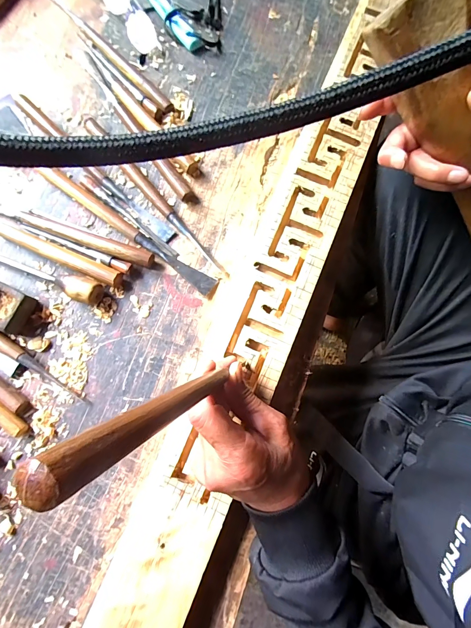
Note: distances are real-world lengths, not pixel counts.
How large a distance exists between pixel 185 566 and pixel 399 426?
277 millimetres

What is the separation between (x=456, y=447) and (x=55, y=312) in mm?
418

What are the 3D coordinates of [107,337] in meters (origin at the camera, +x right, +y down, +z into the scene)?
(-0.145, 0.027, 0.361)

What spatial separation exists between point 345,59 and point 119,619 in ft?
2.124

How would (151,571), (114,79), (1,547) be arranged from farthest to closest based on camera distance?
(114,79)
(1,547)
(151,571)

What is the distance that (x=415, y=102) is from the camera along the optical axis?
0.850 feet

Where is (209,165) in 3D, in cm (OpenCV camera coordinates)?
(-3.3, -18.7, 40.2)

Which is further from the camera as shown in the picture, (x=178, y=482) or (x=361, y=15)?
(x=361, y=15)

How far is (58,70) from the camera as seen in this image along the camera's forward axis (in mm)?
424

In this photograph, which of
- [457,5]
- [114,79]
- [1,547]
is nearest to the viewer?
[457,5]

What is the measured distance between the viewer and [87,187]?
38.4 cm

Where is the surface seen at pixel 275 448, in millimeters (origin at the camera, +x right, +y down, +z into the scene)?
(30, 103, 243)

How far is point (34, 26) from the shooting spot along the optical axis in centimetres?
43.6

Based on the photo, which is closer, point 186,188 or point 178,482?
point 178,482

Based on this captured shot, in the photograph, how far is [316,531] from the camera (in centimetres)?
26.3

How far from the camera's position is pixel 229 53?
44.0cm

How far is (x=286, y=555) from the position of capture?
259mm

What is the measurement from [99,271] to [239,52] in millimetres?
360

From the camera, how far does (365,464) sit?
1.278ft

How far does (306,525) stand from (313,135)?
405 mm

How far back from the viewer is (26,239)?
0.366m

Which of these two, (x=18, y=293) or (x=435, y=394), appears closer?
(x=18, y=293)

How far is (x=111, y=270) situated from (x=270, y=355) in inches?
8.02
